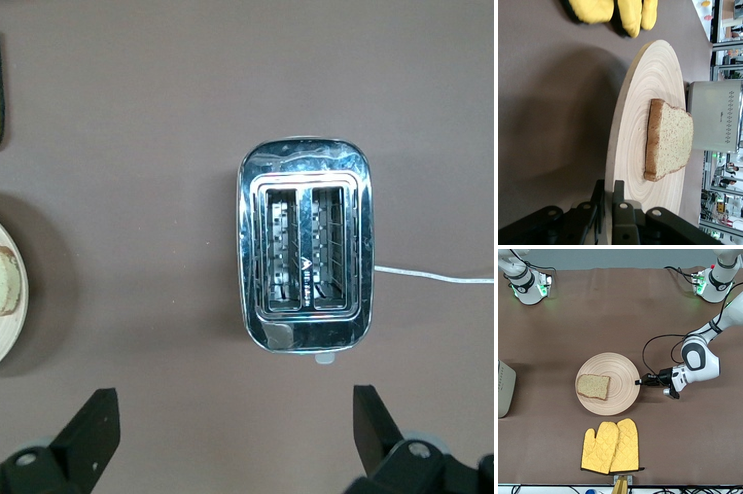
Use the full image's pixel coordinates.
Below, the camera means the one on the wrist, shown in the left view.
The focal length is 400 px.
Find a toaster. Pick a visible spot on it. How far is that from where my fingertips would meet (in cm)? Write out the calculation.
Where the fingertips would meet: pixel (236, 393), depth ≈ 16.4 cm
Toaster: pixel (306, 248), depth ≈ 45.5 cm
Ahead = object depth - fingertip depth = 45.5 - 16.4 = 29.1 cm
Right of the fingertips ≈ 6.0 cm
Down from the fingertips ≈ -6.0 cm
Distance = √(ahead² + right² + down²) = √(29.1² + 6.0² + (-6.0)²) = 30.3 cm
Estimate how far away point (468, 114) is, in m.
0.61
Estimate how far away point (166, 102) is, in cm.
60.9
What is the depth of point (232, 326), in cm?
64.0
